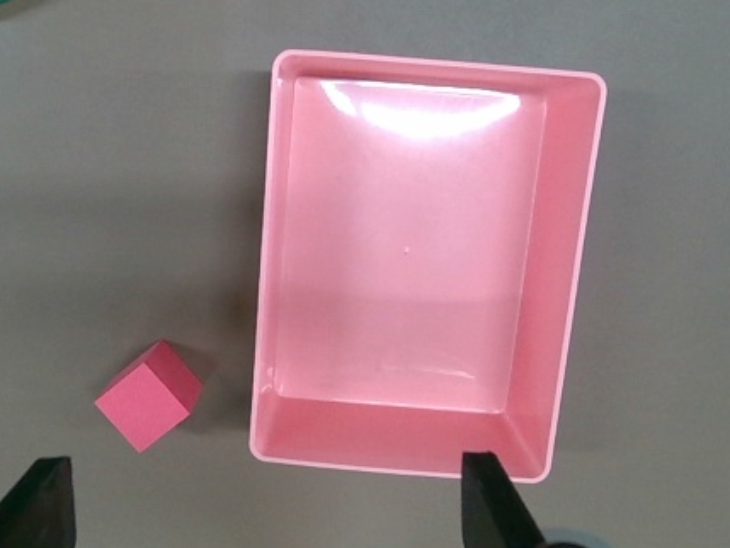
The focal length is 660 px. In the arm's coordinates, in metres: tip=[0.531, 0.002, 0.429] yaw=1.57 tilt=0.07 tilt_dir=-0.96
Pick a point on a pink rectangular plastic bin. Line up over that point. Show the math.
Pink rectangular plastic bin: pixel (431, 181)
Where the gripper would land: (322, 217)
Error right in the image ≈ 0.096 m
Error up in the image ≈ 0.032 m
Image right, in the arm's axes = (cos(yaw), sin(yaw)) = (cos(1.57), sin(1.57)) = (0.001, 1.000)
Image up, in the arm's axes = (-sin(yaw), cos(yaw)) = (-1.000, 0.001)
Move = error right · image right + error up · image up = 0.096 · (0.001, 1.000) + 0.032 · (-1.000, 0.001) = (-0.032, 0.096) m
Target = tip + move = (0.531, 0.002) + (-0.032, 0.096) = (0.499, 0.098) m
Length of the move = √((-0.032)² + 0.096²) = 0.101 m
Lined up before moving (within 0.02 m)? 0.101 ≥ 0.02, so no
